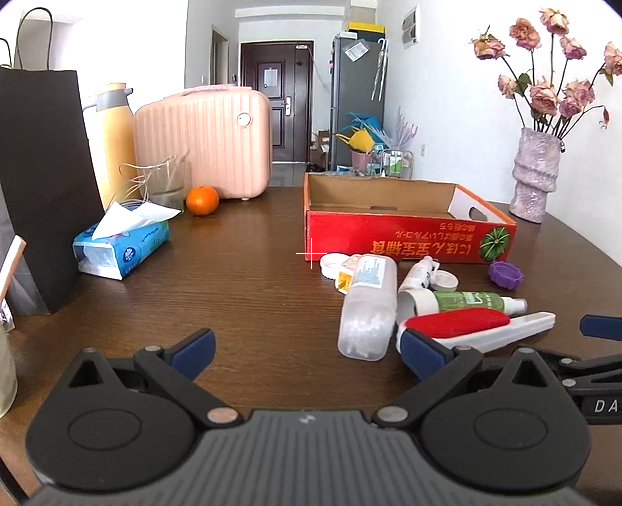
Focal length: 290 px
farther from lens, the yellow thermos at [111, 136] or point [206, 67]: point [206, 67]
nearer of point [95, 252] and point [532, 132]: point [95, 252]
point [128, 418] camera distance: 0.049 m
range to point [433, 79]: 1.540 m
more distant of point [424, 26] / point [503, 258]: point [424, 26]
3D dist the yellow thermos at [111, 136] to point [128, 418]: 0.688 m
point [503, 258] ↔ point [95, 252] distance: 0.604 m
